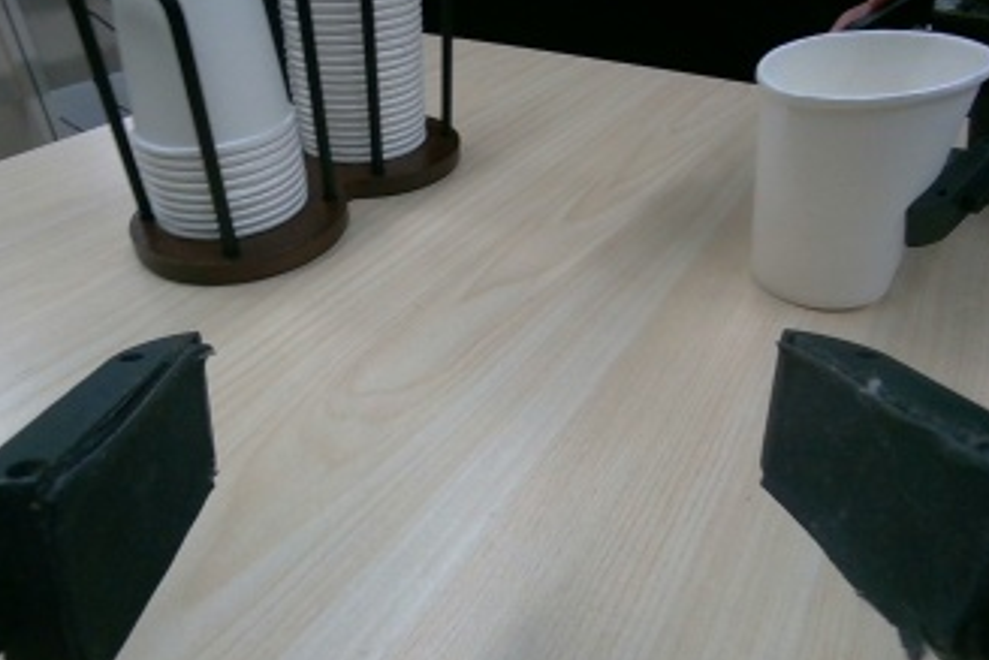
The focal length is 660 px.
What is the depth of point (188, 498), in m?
0.084
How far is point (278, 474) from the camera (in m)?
0.206
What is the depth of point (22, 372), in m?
0.247
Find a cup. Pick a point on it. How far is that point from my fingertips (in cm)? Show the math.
Where the fingertips would meet: pixel (493, 358), depth ≈ 11.4 cm
Cup: pixel (860, 113), depth ≈ 22.3 cm
Ahead = object depth - fingertip depth = 22.3 - 11.4 = 10.9 cm
Right of the fingertips ≈ 13.6 cm
Down from the fingertips ≈ -7.7 cm
Straight-line distance = √(ahead² + right² + down²) = √(10.9² + 13.6² + (-7.7)²) = 19.1 cm
